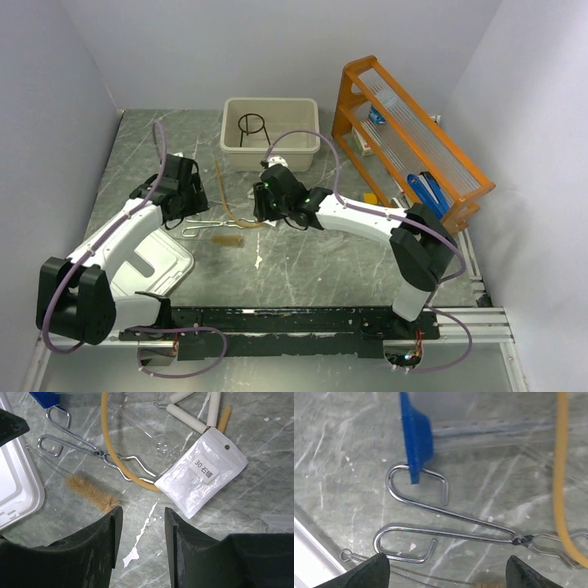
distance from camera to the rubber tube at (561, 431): 8.8 inches
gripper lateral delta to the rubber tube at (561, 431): 3.4 inches to the right
